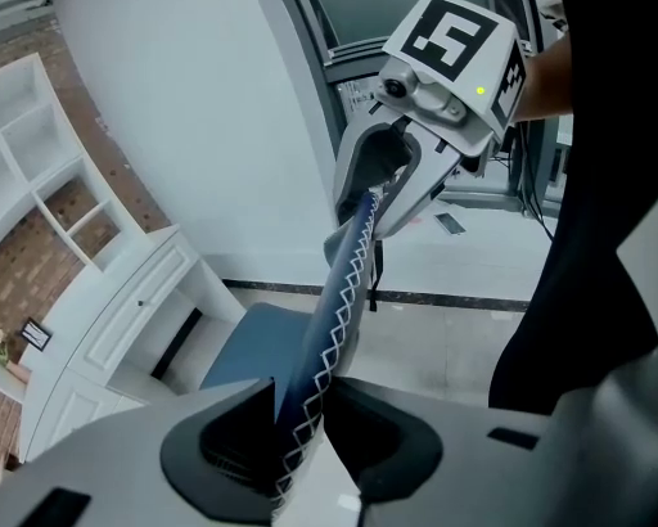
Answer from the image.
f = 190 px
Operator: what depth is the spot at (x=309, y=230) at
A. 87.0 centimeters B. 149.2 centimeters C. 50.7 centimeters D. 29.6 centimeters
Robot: A. 87.0 centimeters
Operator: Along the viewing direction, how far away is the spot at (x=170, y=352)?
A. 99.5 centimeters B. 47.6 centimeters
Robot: A. 99.5 centimeters
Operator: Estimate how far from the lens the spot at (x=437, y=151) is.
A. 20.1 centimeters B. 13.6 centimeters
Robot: B. 13.6 centimeters
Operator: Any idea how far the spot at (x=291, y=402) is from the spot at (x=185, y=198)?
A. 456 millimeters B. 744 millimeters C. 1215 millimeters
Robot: C. 1215 millimeters
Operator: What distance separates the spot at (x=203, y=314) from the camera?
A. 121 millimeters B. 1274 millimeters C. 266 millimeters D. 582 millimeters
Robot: B. 1274 millimeters
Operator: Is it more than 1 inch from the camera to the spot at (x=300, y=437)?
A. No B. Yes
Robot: B. Yes
